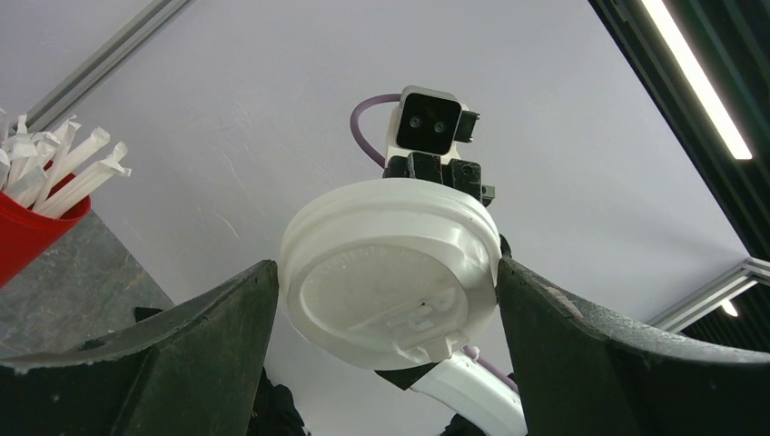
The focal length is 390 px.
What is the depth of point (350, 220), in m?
0.131
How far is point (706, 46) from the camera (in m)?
2.189
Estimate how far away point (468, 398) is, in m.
0.406
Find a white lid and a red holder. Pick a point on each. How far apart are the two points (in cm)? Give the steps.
White lid: at (391, 247), depth ≈ 12.7 cm
Red holder: at (30, 231), depth ≈ 43.3 cm
Offset in the image plane ≈ 40.2 cm
Depth offset = 43.3 − 12.7 = 30.6 cm
Straight-line distance = √(offset in the image plane² + depth offset²) = √(40.2² + 30.6²) = 50.5 cm
